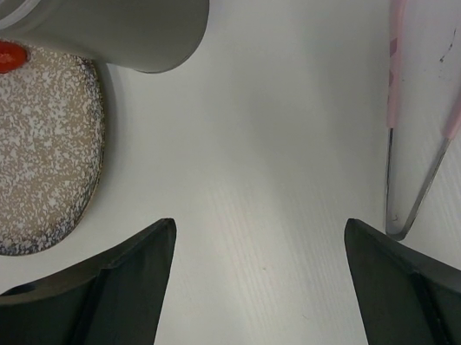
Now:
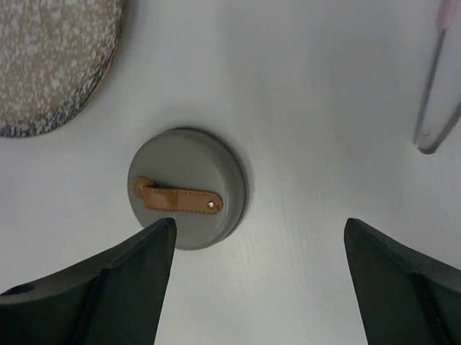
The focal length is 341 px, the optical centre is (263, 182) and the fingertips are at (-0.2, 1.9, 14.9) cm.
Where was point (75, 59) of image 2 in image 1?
[68, 179]
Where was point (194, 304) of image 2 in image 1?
out of view
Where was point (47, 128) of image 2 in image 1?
[47, 244]
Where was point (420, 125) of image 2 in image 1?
[387, 211]
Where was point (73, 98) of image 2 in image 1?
[68, 215]
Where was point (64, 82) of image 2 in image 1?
[60, 200]
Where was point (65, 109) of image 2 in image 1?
[62, 225]
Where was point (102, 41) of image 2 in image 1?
[88, 163]
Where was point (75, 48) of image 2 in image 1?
[66, 170]
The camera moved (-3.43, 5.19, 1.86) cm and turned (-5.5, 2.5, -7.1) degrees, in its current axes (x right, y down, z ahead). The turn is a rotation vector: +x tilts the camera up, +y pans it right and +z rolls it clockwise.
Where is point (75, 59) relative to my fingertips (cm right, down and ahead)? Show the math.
Match in image 1: (68, 179)
Lens distortion: small
Corrected for the turn = (68, 179) rotated by (5.5, -2.5, 7.1) degrees = (50, 120)
Parallax in y = 120 − 59 = 61 px
Pixels from centre = 120 − 182 = -62 px
Depth = (focal length × move down − pixels from centre × move ahead) / parallax = (341 × 5.19 − (-62) × 1.86) / 61 = (1769.79 − (-115.32)) / 61 = 1885.11 / 61 = 30.9 cm
Right of the camera ≈ -17.2 cm
Down from the camera ≈ -11.3 cm
From the fingertips = (right, down, depth) − fingertips = (-17.2, -11.3, 30.9) − (-0.2, 1.9, 14.9) = (-17.0, -13.2, 16.0) cm
Between the fingers? no
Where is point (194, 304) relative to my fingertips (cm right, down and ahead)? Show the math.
Match in image 1: out of view, so can't triangulate
Depth ≈ 33.7 cm
Right of the camera ≈ -6.9 cm
Down from the camera ≈ 12.2 cm
From the fingertips = (right, down, depth) − fingertips = (-6.9, 12.2, 33.7) − (-0.2, 1.9, 14.9) = (-6.7, 10.3, 18.8) cm
Between the fingers? no
